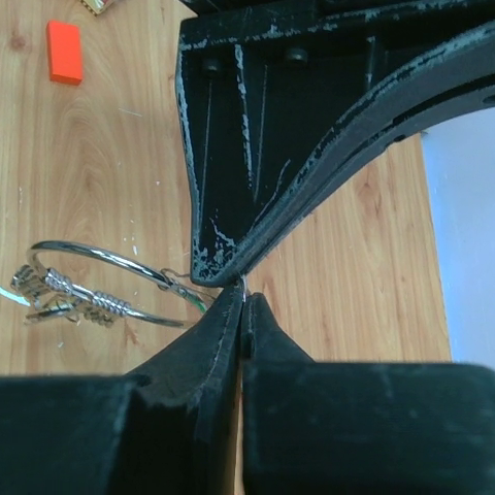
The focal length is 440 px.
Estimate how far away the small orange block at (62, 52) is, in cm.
36.0
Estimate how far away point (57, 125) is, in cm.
37.5
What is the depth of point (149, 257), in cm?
40.5
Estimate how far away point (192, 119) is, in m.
0.15
